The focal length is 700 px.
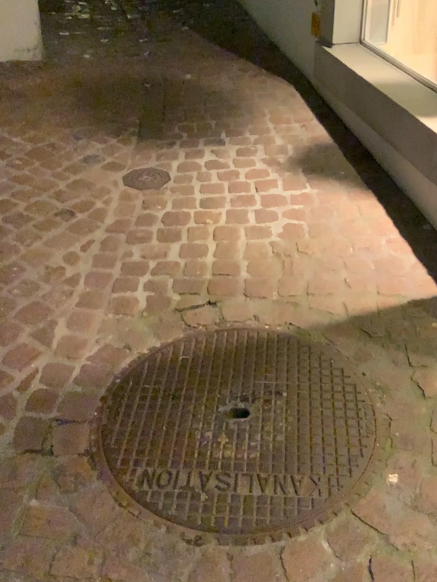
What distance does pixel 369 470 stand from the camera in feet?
5.40

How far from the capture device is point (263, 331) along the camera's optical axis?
2074mm

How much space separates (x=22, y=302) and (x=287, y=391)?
2.85 feet

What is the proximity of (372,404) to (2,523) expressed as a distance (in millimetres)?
916

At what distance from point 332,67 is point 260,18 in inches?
56.3

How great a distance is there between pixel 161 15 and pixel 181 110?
5.62ft

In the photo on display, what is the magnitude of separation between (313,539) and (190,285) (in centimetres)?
97

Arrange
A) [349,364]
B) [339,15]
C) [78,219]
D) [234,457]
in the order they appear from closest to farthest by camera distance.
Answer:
[234,457] → [349,364] → [78,219] → [339,15]

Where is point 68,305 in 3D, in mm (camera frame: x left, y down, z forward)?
(458, 43, 2179)

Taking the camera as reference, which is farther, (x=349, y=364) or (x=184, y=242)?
(x=184, y=242)

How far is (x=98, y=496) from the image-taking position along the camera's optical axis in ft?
5.32

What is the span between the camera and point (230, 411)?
182 cm

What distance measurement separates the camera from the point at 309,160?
2.94 metres

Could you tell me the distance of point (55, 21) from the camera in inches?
179

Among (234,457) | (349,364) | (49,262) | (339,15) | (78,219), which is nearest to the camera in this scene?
(234,457)

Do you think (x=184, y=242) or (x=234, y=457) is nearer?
(x=234, y=457)

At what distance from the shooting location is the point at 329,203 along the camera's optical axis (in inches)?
104

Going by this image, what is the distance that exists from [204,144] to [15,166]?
0.81 meters

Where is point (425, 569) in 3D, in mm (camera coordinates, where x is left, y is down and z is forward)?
(-413, 555, 1435)

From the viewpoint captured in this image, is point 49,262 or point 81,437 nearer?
point 81,437

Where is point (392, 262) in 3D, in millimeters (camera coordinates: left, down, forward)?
(-575, -94, 2305)

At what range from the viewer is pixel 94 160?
295cm

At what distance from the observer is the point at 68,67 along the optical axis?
3.83m
